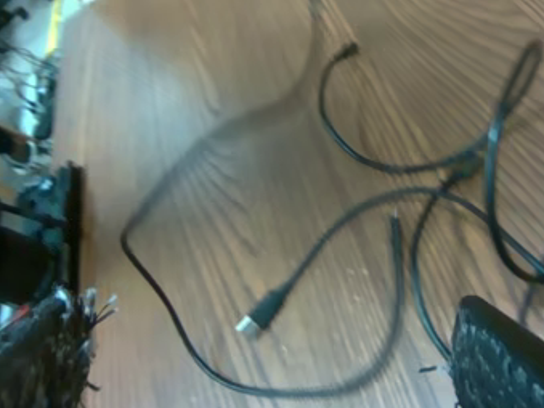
**What is the projected distance from the fingertips to the small plug @ (255, 323) along the approach direction? No need to be exact.**
Roughly 9 in.

**what in-plane offset gets the end effector aligned with the small plug @ (255, 323) in the wrist cam view
No need to be exact.**
Left 1 in / down 9 in.

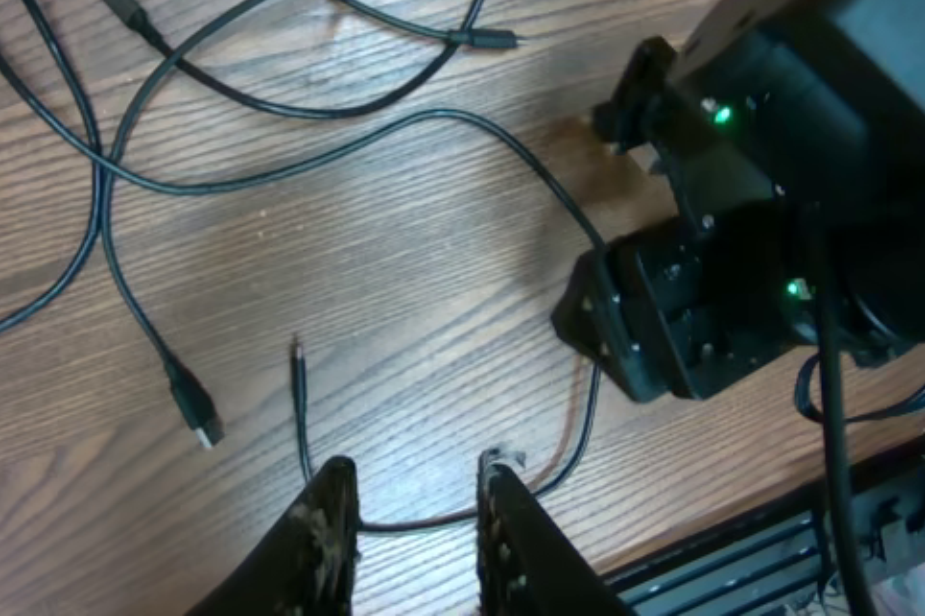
**What is the projected distance from the fingertips to the small plug @ (192, 402) along the approach direction? No need to be exact.**
Roughly 7 in.

